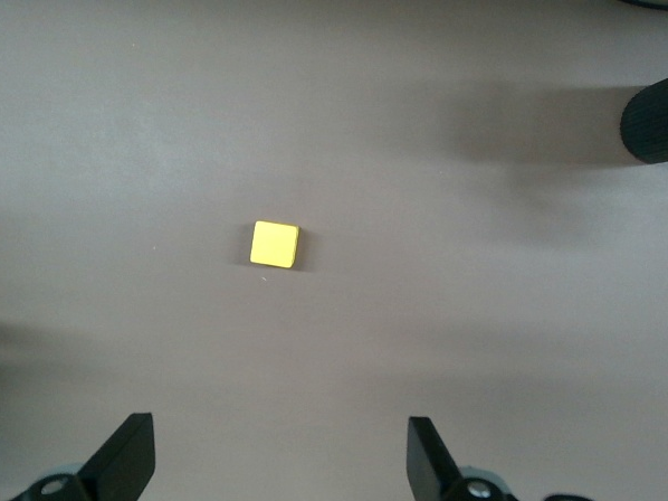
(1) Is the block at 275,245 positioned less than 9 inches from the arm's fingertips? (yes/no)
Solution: No.
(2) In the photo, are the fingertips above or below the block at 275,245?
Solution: Below.
